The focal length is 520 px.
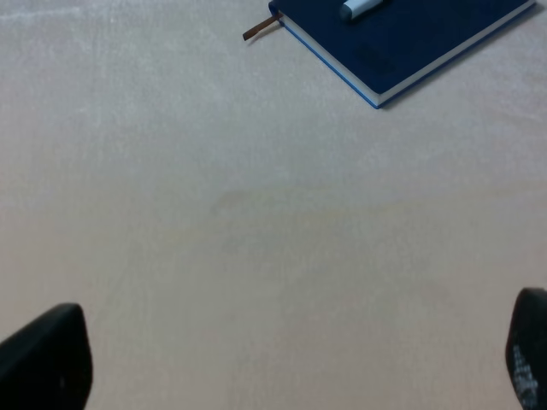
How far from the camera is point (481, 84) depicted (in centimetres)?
44.8

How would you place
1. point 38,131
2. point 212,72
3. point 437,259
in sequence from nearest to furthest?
point 437,259
point 38,131
point 212,72

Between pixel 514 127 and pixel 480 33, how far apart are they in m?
0.100

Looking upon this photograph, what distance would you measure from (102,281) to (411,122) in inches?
10.58

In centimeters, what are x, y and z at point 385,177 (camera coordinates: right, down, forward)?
(8.7, -1.9, 40.1)

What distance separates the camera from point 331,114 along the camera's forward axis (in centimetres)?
43.2

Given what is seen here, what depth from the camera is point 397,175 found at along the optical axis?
15.81 inches

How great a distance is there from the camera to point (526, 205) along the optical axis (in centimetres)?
38.7

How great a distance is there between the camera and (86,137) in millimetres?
421

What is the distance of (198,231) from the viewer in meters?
0.378

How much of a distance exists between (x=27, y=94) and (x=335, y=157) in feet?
0.869

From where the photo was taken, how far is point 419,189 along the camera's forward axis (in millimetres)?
395

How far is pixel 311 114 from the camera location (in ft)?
1.420

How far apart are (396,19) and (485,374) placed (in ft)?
1.015

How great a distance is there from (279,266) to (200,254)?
56 mm

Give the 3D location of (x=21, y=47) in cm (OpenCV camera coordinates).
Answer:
(-22.5, -13.9, 47.2)

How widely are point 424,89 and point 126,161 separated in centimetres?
25.5

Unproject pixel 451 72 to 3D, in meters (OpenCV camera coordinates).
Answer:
(0.156, -0.113, 0.456)

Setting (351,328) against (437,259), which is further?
(437,259)

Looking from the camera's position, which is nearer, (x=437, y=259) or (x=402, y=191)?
(x=437, y=259)

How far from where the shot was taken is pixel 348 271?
1.187 feet

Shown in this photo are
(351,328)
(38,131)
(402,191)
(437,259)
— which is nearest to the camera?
(351,328)
